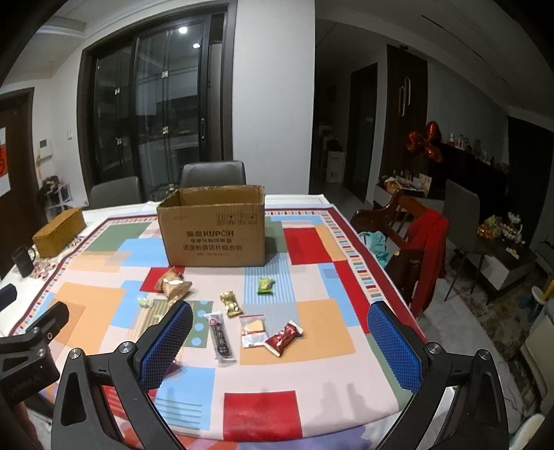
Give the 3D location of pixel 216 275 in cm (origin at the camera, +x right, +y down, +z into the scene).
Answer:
(-14.2, 8.2, 45.4)

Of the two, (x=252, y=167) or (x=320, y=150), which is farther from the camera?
(x=320, y=150)

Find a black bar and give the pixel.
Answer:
(221,337)

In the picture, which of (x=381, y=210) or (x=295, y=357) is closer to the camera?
(x=295, y=357)

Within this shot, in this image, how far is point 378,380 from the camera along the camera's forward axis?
24.1 centimetres

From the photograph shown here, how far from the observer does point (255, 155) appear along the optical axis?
1.516m

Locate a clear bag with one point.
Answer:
(253,330)

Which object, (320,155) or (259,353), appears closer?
(259,353)

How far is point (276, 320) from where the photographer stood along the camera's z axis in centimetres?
35.4

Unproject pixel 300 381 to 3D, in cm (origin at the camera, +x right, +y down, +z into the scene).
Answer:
(2.8, 20.3, 25.3)

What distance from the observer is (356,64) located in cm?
238.6

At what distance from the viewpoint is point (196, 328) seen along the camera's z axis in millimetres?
329

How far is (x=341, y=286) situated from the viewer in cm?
43.4

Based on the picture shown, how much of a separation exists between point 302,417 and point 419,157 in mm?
2957

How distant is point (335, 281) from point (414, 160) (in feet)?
8.847

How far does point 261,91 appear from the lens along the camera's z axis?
1273mm

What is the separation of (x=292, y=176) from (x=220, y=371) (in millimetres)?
1539

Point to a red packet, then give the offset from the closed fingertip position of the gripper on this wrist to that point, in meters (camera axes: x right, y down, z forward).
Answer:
[283, 338], offset (0.004, 0.118, 0.175)

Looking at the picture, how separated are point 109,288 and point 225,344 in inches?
13.34

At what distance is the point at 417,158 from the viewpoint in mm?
2228
